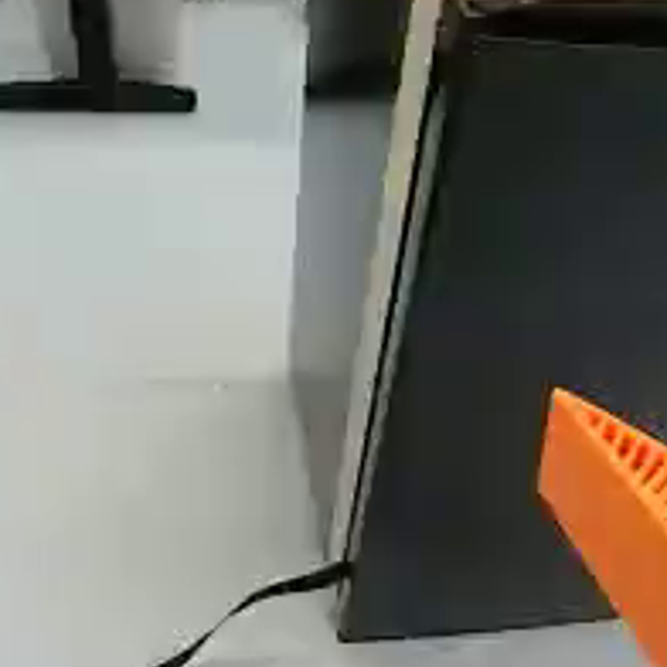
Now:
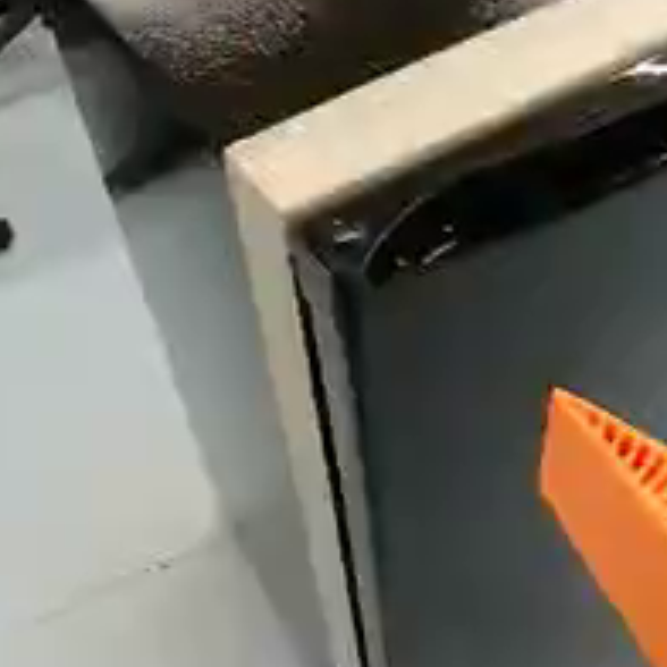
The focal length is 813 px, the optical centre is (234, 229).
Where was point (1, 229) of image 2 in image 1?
[188, 97]
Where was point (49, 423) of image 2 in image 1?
[176, 251]
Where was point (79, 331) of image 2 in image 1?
[225, 195]
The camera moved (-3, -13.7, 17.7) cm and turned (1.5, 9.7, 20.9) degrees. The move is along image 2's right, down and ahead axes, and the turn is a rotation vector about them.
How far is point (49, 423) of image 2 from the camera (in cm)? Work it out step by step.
In image 1: (176, 251)
Lens distortion: small
With the camera's turn undone = (176, 251) rotated by (-1.5, -9.7, -20.9) degrees = (54, 318)
Disparity in y = 318 − 423 = -105 px
Pixels from centre = 318 − 229 = 89 px
Depth = (focal length × move down − pixels from centre × move ahead) / disparity = (813 × (-13.7) − 89 × 17.7) / (-105) = (-11138.1 − 1575.3) / (-105) = -12713.4 / (-105) = 121.1 cm
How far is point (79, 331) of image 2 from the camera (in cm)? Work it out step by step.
In image 1: (225, 195)
Lens distortion: small
With the camera's turn undone = (225, 195) rotated by (-1.5, -9.7, -20.9) degrees = (81, 246)
Disparity in y = 246 − 331 = -85 px
Pixels from centre = 246 − 229 = 17 px
Depth = (focal length × move down − pixels from centre × move ahead) / disparity = (813 × (-13.7) − 17 × 17.7) / (-85) = (-11138.1 − 300.9) / (-85) = -11439 / (-85) = 134.6 cm
